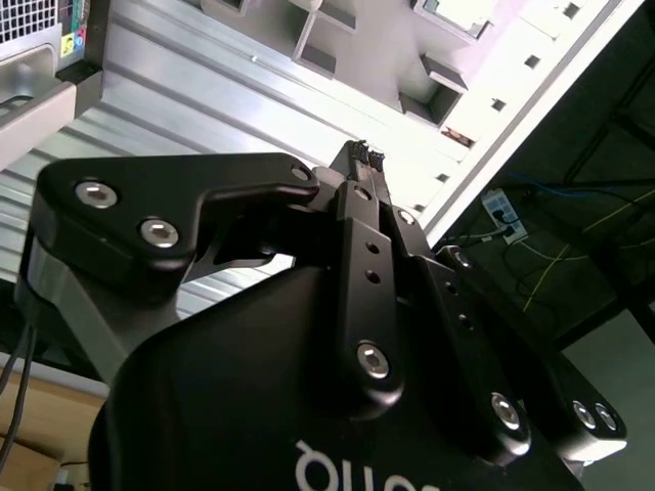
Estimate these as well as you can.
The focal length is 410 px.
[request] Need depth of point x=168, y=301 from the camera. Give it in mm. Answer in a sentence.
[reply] From the lens, point x=168, y=301 is about 78 millimeters away.
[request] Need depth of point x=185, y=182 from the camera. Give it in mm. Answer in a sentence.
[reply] From the lens, point x=185, y=182 is about 89 millimeters away.
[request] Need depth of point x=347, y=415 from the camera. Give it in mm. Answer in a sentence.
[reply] From the lens, point x=347, y=415 is about 67 millimeters away.
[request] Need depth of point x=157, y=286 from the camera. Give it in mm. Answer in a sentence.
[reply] From the lens, point x=157, y=286 is about 73 millimeters away.
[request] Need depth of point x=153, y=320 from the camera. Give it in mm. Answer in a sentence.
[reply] From the lens, point x=153, y=320 is about 74 millimeters away.
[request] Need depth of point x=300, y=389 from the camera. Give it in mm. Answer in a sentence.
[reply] From the lens, point x=300, y=389 is about 67 millimeters away.
